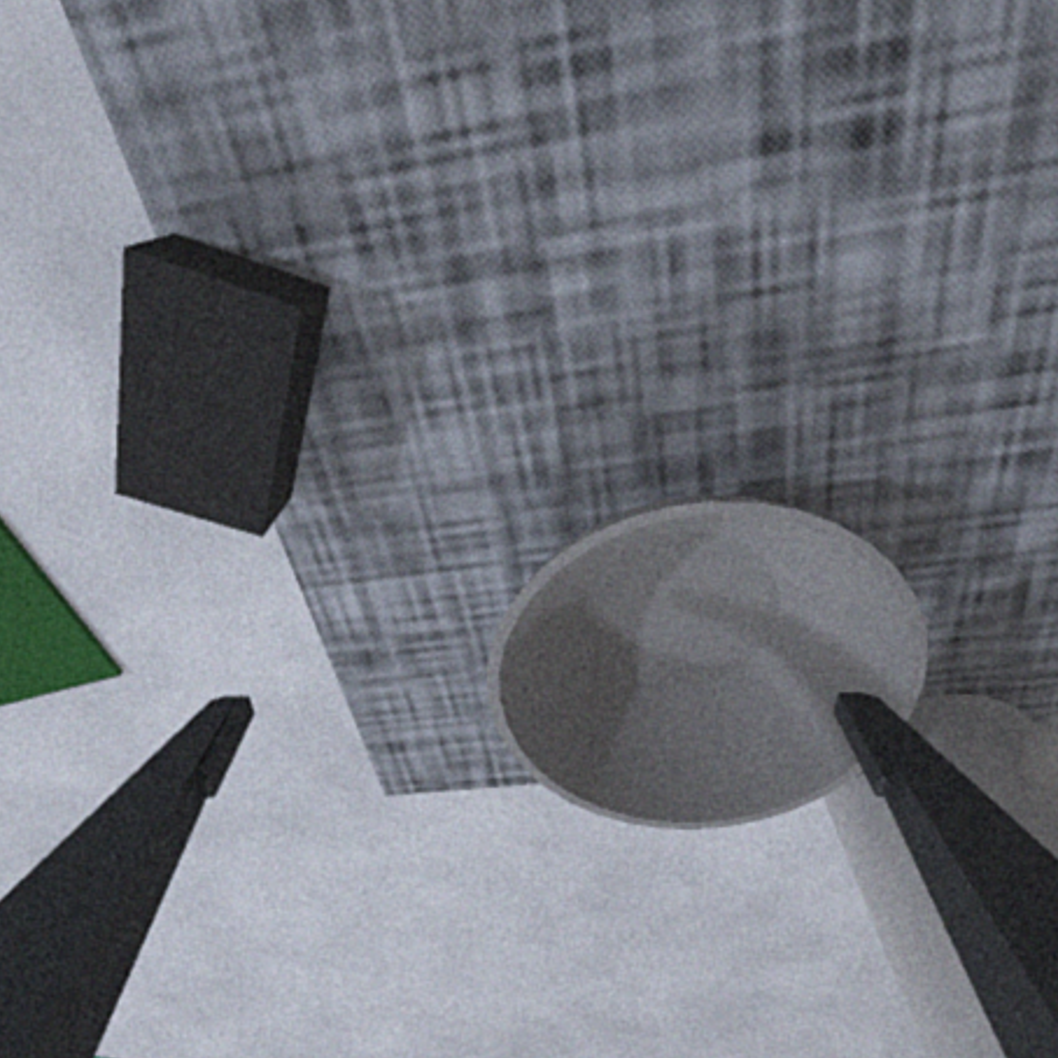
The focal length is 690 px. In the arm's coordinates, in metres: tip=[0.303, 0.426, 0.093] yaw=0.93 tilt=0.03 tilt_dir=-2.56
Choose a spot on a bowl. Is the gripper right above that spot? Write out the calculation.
Bowl: pixel (702, 660)
Going straight down, the gripper lands at: (544, 574)
Gap right in the picture ≈ 0.047 m
Gap up in the picture ≈ -0.051 m
Picture right, in the arm's axes = (cos(yaw), sin(yaw)) = (cos(0.93), sin(0.93)) = (0.598, 0.802)
Picture up, in the arm's axes = (-sin(yaw), cos(yaw)) = (-0.802, 0.598)
Move = gap right · picture right + gap up · picture up = 0.047 · (0.598, 0.802) + (-0.051) · (-0.802, 0.598) = (0.069, 0.007) m
New position = tip + move = (0.303, 0.426) + (0.069, 0.007) = (0.372, 0.433) m
Length of the move = √(0.069² + 0.007²) = 0.069 m
Lined up (within 0.02 m)? 0.069 ≥ 0.02, so no
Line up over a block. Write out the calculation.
Block: pixel (213, 381)
Going straight down, the gripper lands at: (544, 574)
Gap right in the picture ≈ -0.071 m
Gap up in the picture ≈ 0.040 m
Picture right, in the arm's axes = (cos(yaw), sin(yaw)) = (cos(0.93), sin(0.93)) = (0.598, 0.802)
Picture up, in the arm's axes = (-sin(yaw), cos(yaw)) = (-0.802, 0.598)
Move = gap right · picture right + gap up · picture up = -0.071 · (0.598, 0.802) + 0.040 · (-0.802, 0.598) = (-0.075, -0.033) m
New position = tip + move = (0.303, 0.426) + (-0.075, -0.033) = (0.228, 0.393) m
Length of the move = √((-0.075)² + (-0.033)²) = 0.082 m
Already lined up (within 0.02 m)? 0.082 ≥ 0.02, so no
